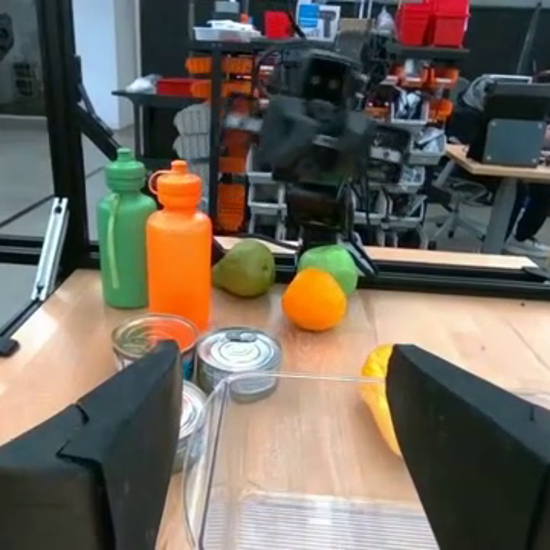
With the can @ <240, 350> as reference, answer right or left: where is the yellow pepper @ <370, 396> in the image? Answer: right
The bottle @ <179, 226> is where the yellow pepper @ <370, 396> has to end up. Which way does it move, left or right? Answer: left
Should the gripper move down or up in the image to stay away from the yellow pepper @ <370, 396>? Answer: up
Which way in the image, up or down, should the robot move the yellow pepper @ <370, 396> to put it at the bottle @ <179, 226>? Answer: up
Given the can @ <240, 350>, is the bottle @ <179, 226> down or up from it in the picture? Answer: up
